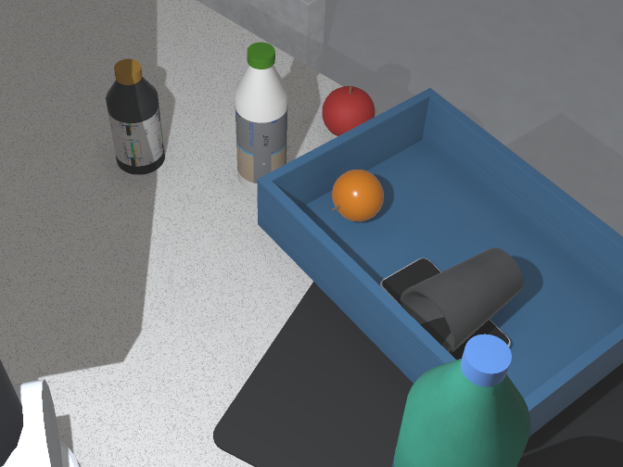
Q: Find the depth of the bottle @ [260, 117]. No need to be exact.
A: Approximately 40 in
Q: Give me the direct distance from the bottle @ [260, 117] to the cup @ [465, 294]. No need to be exact.
A: Approximately 12 in
Q: Of the cup @ [465, 294] and the spot at pixel [438, 437], which is a longer way from the camera?
A: The cup @ [465, 294]
